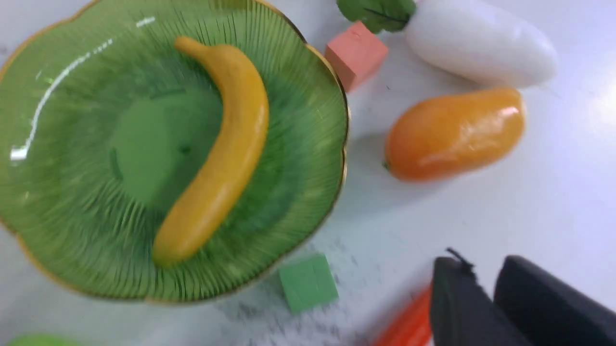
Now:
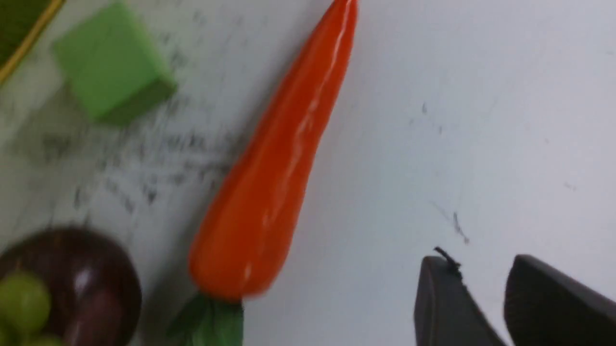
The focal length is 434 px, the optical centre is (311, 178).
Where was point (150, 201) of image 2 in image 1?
out of view
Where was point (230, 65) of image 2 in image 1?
[368, 285]
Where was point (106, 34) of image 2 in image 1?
[311, 260]
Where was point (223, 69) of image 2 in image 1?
[363, 287]
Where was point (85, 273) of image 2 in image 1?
out of view
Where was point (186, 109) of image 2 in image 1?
[334, 308]
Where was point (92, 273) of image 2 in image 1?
out of view
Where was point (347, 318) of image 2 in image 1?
out of view
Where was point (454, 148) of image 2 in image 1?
out of view
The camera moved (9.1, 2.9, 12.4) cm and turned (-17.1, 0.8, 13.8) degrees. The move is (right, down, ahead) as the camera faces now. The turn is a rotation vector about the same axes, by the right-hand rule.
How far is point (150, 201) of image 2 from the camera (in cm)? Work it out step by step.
In image 1: out of view, so can't triangulate
Estimated depth ≈ 22.9 cm
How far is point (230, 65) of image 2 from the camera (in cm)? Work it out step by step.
In image 1: (368, 285)
Lens distortion: small
Corrected for the turn = (368, 285) rotated by (17.1, -0.8, -13.8) degrees = (369, 139)
Shift in x = 369 - 230 = 139 px
Pixels from centre = 369 - 311 = 58 px
Depth = (focal length · move right - pixels from centre · move ahead) / shift = (434 · 9.1 - 58 · 12.4) / 139 = (3949.4 - 719.2) / 139 = 3230.2 / 139 = 23.2 cm
